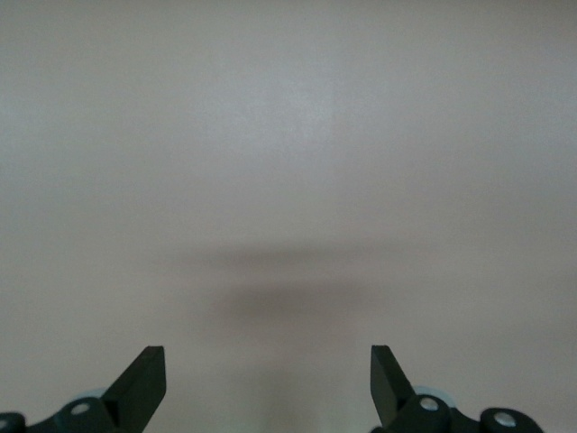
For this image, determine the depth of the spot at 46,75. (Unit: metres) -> Roughly 0.549m from the viewpoint.
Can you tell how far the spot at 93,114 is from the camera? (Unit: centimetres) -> That's 55.8cm.
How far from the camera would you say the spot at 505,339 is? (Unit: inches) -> Roughly 24.2in.
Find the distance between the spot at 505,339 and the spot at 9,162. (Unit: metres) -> approx 0.901m
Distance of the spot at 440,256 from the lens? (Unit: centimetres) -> Depth: 59.1cm.
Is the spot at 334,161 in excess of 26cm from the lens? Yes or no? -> yes
